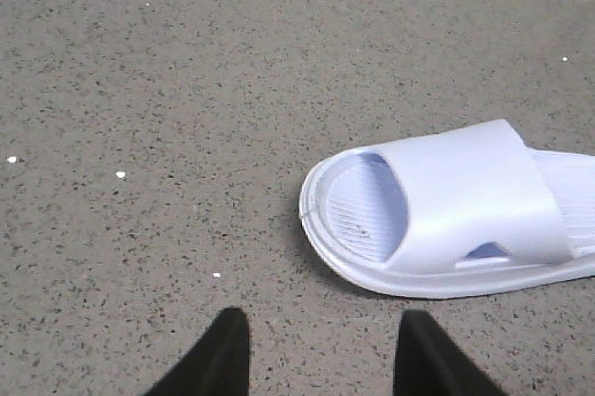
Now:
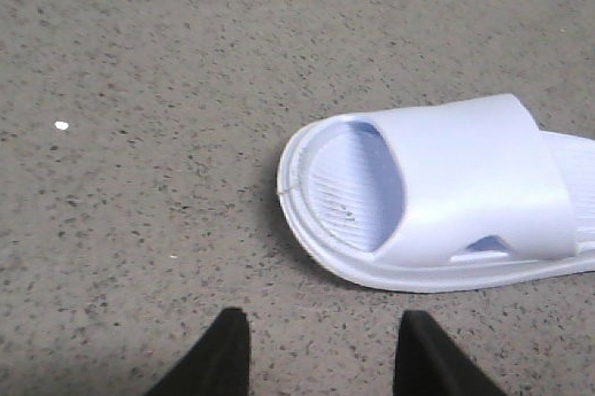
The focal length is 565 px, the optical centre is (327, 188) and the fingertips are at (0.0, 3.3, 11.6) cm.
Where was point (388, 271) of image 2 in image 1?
[400, 278]
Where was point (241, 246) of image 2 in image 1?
[273, 264]
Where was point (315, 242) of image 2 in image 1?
[333, 256]
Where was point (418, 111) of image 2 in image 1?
[420, 140]
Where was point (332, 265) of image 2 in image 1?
[350, 275]
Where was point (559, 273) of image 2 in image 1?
[567, 278]
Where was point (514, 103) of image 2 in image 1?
[504, 127]
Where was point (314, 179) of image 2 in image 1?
[331, 204]
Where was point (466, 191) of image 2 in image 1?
[463, 204]
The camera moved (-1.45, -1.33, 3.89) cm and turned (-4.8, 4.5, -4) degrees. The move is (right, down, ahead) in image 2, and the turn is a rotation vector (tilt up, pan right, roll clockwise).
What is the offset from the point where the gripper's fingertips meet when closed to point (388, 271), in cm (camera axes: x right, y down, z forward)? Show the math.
In image 1: (400, 278)
Lens distortion: small
With the camera's turn undone = (400, 278) rotated by (4.8, -4.5, 4) degrees = (350, 233)
Shift in x = 350 - 388 = -38 px
Pixels from centre = 350 - 327 = 23 px
Depth = (focal length * move right - pixels from centre * move ahead) / shift = (565 * (-1.45) - 23 * 3.89) / (-38) = (-819.25 - 89.47) / (-38) = -908.72 / (-38) = 23.9 cm
Right of the camera = (x - centre x) * depth / focal length = (388 - 327) * 23.9 / 565 = 2.6 cm
Down from the camera = (y - centre y) * depth / focal length = (271 - 188) * 23.9 / 565 = 3.5 cm
Offset = (right, down, depth) - fingertips = (2.6, 3.5, 23.9) - (0.0, 3.3, 11.6) = (2.6, 0.2, 12.3) cm
Would the fingertips close on that exact spot? no
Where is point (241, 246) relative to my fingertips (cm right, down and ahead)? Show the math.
In image 1: (273, 264)
Lens distortion: small
With the camera's turn undone = (273, 264) rotated by (4.8, -4.5, 4) degrees = (225, 211)
Shift in y = 211 - 246 = -35 px
Pixels from centre = 211 - 188 = 23 px
Depth = (focal length * move down - pixels from centre * move ahead) / shift = (565 * (-1.33) - 23 * 3.89) / (-35) = (-751.45 - 89.47) / (-35) = -840.92 / (-35) = 24.0 cm
Right of the camera = (x - centre x) * depth / focal length = (241 - 327) * 24.0 / 565 = -3.7 cm
Down from the camera = (y - centre y) * depth / focal length = (246 - 188) * 24.0 / 565 = 2.5 cm
Offset = (right, down, depth) - fingertips = (-3.7, 2.5, 24.0) - (0.0, 3.3, 11.6) = (-3.7, -0.8, 12.4) cm
Would the fingertips close on that exact spot? no
